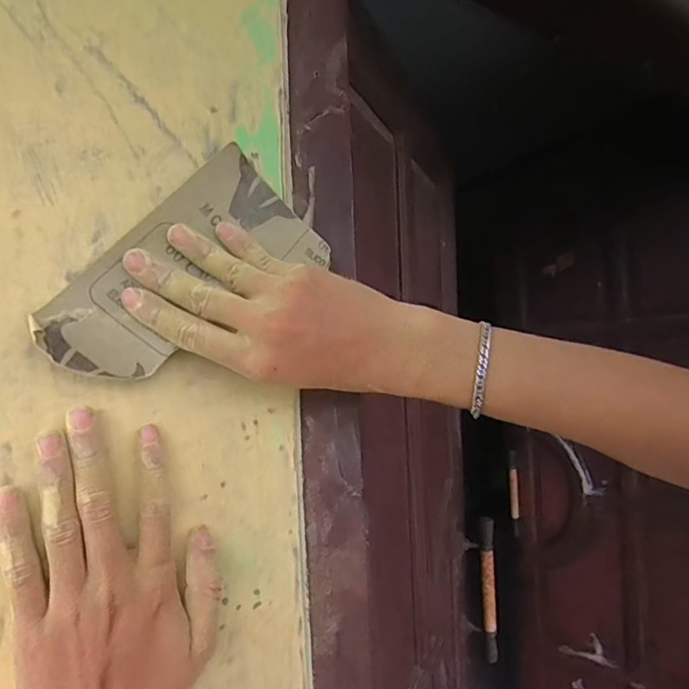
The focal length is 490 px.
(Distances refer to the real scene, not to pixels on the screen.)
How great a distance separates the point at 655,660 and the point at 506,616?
45.0 cm

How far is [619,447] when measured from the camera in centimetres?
28.9

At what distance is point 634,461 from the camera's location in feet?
0.98

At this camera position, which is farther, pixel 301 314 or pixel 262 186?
pixel 262 186

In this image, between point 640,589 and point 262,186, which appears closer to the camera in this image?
point 262,186

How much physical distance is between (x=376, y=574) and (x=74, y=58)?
0.70 m

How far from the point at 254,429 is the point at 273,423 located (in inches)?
0.54

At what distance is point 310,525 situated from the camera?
1.117 feet

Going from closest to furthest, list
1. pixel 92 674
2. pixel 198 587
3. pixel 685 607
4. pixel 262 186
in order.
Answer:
pixel 92 674 → pixel 198 587 → pixel 262 186 → pixel 685 607

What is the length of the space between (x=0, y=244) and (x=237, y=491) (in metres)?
0.19

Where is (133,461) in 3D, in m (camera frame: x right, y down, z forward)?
(-0.119, 0.066, 0.277)

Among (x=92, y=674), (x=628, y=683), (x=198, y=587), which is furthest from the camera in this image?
(x=628, y=683)

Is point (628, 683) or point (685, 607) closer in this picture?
point (685, 607)

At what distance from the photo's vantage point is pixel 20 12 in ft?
0.83

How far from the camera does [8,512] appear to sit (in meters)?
0.24

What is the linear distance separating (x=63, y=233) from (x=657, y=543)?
1.56 meters

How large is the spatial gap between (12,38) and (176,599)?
1.019 ft

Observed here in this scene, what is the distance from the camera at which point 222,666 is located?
0.30 metres

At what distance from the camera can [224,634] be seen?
30.4cm

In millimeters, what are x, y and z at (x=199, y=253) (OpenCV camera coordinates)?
(-86, -54, 290)

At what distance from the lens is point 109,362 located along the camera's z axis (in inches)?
10.23

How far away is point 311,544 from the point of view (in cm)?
34.1

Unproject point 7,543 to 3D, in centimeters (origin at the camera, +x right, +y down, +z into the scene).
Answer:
(-16.5, 9.7, 23.9)
